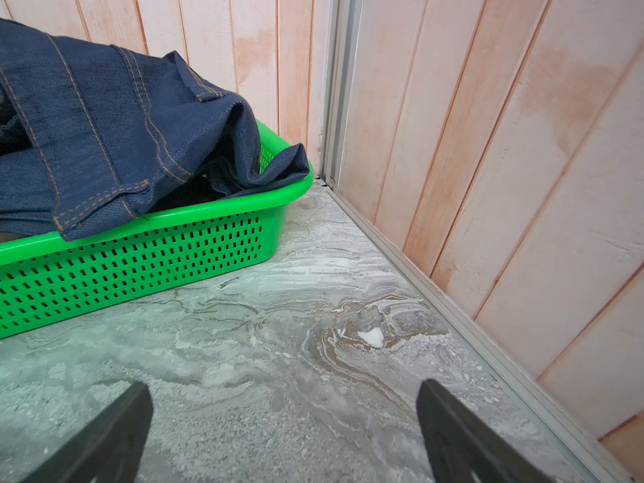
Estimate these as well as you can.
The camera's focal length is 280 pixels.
**closer one? the trousers at (86,124) / point (381,33)**
the trousers at (86,124)

**Is point (517,142) further away from the camera than the green basket at (99,278)? Yes or no?**
yes

**Identify whichever of point (377,72) and point (1,450) lies farther from the camera.**
point (377,72)

**Measure the straight-line distance from point (135,416) to the green basket at (99,278).**
17.6 cm

**What is the Euclidean distance between point (377,72) and the trousers at (86,124)?**
36.3 cm

**Which is further off, point (135,416) or point (283,124)?**
point (283,124)

